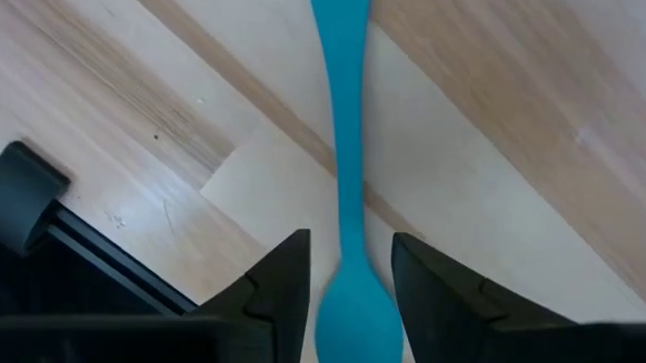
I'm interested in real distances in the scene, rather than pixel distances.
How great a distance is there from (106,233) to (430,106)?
0.474 ft

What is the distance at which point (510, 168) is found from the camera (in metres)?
0.112

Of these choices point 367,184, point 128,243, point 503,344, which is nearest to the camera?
point 503,344

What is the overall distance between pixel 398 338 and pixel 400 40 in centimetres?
11.4

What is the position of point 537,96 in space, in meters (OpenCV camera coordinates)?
(0.060, -0.024, 0.101)

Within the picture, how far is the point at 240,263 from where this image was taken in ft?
0.496

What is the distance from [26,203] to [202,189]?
0.076m

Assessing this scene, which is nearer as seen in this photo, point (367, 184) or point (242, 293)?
point (242, 293)

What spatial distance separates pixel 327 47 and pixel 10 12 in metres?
0.107

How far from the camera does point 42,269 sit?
0.581 ft

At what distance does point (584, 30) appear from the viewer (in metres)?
0.092

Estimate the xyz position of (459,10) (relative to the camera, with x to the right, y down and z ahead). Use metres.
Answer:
(0.036, -0.045, 0.095)

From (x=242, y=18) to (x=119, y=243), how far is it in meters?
0.114

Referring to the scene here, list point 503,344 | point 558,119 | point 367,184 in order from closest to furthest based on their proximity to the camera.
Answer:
point 503,344 → point 558,119 → point 367,184

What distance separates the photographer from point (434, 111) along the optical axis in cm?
10.8

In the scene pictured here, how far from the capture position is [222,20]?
0.107m

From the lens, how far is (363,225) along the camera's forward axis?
0.127m

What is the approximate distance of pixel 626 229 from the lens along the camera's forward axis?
11.4cm

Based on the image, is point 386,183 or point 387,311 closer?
point 386,183

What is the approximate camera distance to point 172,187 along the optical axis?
139mm

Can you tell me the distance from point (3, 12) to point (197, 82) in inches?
2.72

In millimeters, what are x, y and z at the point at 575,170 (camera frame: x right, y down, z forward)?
(76, -3, 108)
